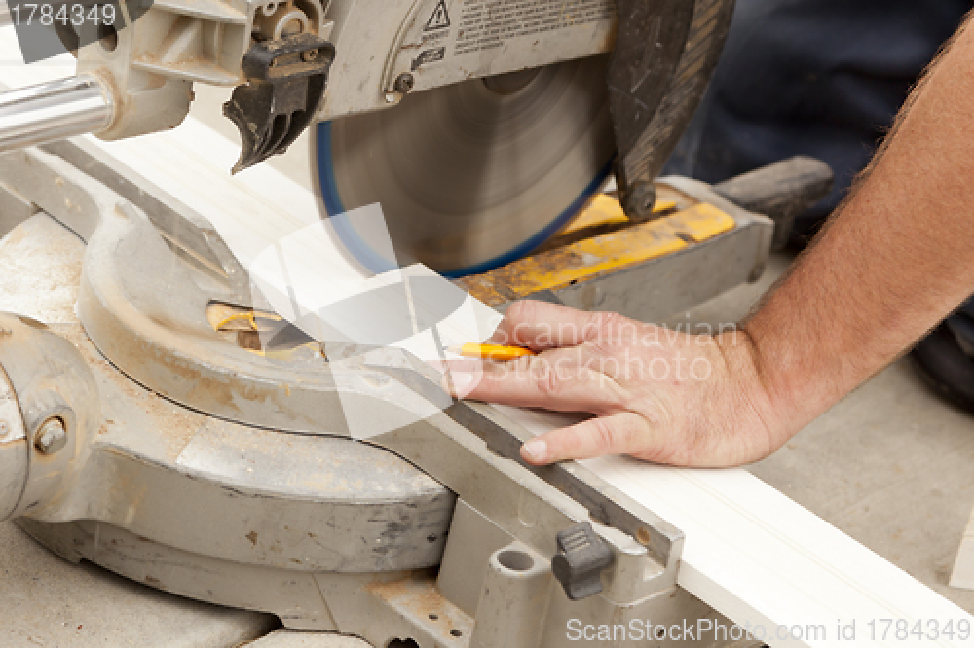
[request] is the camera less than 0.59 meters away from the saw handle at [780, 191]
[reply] No
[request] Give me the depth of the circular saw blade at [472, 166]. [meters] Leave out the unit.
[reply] 1.090
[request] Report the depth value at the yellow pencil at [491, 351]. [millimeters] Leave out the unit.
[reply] 931
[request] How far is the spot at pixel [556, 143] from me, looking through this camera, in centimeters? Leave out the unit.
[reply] 112.7
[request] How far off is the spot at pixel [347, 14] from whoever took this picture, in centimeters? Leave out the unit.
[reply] 88.7
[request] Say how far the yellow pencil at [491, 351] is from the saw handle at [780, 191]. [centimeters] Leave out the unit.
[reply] 41.9
